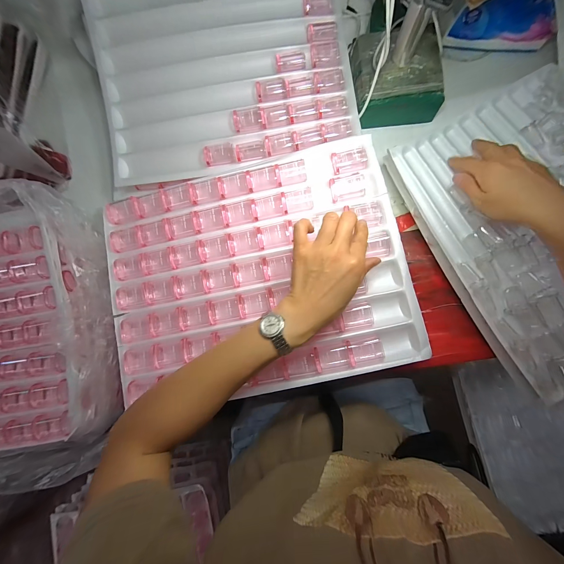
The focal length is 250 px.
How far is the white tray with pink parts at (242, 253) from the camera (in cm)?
33.8
